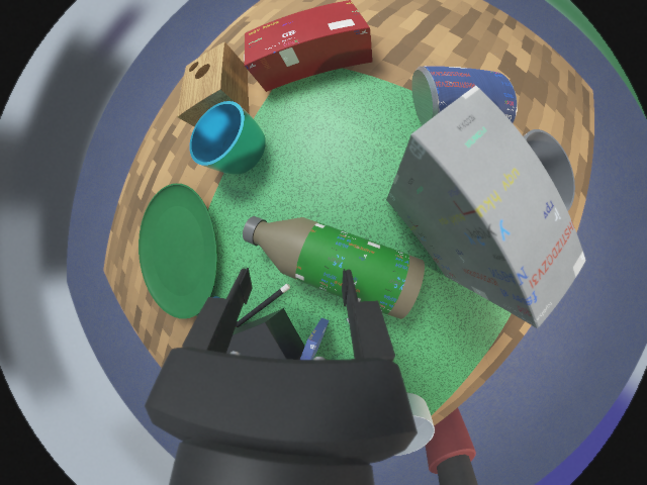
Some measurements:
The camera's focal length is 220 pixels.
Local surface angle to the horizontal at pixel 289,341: 90°
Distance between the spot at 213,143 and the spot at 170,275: 23 centimeters
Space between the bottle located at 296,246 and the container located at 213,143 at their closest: 7 centimeters
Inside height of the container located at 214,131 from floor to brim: 6 centimeters
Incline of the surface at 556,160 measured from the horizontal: 88°
